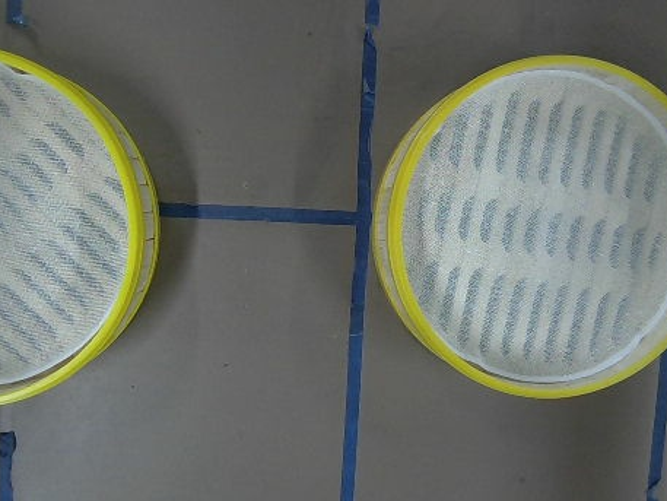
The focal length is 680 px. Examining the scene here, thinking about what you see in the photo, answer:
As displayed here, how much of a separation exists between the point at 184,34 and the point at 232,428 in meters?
0.278

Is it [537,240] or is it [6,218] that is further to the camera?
[537,240]

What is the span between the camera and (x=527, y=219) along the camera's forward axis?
475mm

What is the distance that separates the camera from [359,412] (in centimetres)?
49.3

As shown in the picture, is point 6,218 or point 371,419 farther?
point 371,419

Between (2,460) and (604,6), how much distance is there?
0.537 m

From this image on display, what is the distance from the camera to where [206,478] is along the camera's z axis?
1.587 ft

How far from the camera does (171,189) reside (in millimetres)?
471

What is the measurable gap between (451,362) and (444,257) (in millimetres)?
75

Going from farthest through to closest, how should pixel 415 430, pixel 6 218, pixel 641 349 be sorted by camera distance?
1. pixel 415 430
2. pixel 641 349
3. pixel 6 218

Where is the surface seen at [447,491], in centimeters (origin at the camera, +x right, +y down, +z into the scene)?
(8.5, 18.1, 50.2)

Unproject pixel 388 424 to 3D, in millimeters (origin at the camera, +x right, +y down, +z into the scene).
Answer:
(41, 128, 496)

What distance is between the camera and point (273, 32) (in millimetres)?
473

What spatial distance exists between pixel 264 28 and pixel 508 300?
9.94 inches

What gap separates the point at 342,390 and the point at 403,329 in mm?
63

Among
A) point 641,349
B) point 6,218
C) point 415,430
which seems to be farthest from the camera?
point 415,430

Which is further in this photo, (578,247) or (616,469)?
(616,469)

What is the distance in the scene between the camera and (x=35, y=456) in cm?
47.1

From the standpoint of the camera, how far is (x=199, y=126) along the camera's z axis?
0.471 metres

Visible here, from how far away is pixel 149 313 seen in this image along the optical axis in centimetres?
47.4

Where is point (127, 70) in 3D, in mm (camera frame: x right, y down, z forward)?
(-140, -122, 465)

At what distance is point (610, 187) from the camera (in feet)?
1.570

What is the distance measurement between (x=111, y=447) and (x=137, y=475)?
28 millimetres
